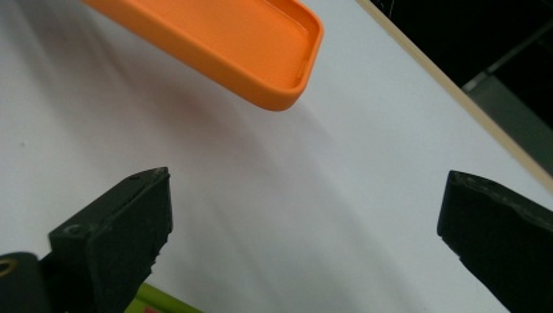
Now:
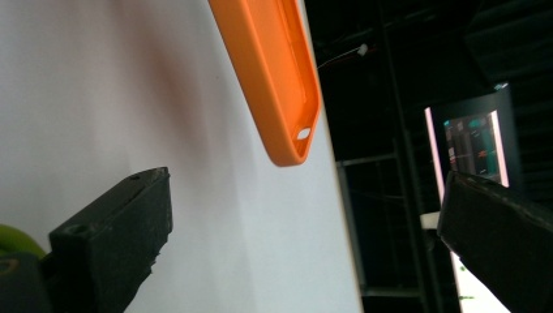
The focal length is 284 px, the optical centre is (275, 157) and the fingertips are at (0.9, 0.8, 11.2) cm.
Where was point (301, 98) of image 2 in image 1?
[301, 33]
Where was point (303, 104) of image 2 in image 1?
[306, 37]
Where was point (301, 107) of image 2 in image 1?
[305, 40]
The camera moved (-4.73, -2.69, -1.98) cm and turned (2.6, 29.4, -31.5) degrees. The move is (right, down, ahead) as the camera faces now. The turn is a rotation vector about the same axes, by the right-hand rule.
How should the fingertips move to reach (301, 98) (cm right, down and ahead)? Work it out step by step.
Match in image 1: (301, 33)
Lens distortion: small
Corrected for the turn = (301, 33) rotated by (-2.6, -29.4, 31.5) degrees = (218, 37)
Parallax in x = 218 - 301 = -83 px
Pixels from centre = 218 - 275 = -57 px
Depth = (focal length × move right - pixels from centre × move ahead) / parallax = (284 × (-4.73) - (-57) × (-1.98)) / (-83) = (-1343.32 - 112.86) / (-83) = -1456.18 / (-83) = 17.5 cm
Right of the camera = (x - centre x) × depth / focal length = (301 - 275) × 17.5 / 284 = 1.6 cm
Down from the camera = (y - centre y) × depth / focal length = (98 - 157) × 17.5 / 284 = -3.6 cm
From the fingertips = (right, down, depth) - fingertips = (1.6, -3.6, 17.5) - (0.9, 0.8, 11.2) = (0.7, -4.4, 6.3) cm
Is that point where the fingertips would close? no
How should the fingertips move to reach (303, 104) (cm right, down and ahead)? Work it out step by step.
Match in image 1: (306, 37)
Lens distortion: small
Corrected for the turn = (306, 37) rotated by (-2.6, -29.4, 31.5) degrees = (220, 43)
Parallax in x = 220 - 303 = -83 px
Pixels from centre = 220 - 275 = -55 px
Depth = (focal length × move right - pixels from centre × move ahead) / parallax = (284 × (-4.73) - (-55) × (-1.98)) / (-83) = (-1343.32 - 108.9) / (-83) = -1452.22 / (-83) = 17.5 cm
Right of the camera = (x - centre x) × depth / focal length = (303 - 275) × 17.5 / 284 = 1.7 cm
Down from the camera = (y - centre y) × depth / focal length = (104 - 157) × 17.5 / 284 = -3.3 cm
From the fingertips = (right, down, depth) - fingertips = (1.7, -3.3, 17.5) - (0.9, 0.8, 11.2) = (0.8, -4.1, 6.3) cm
Is that point where the fingertips would close? no
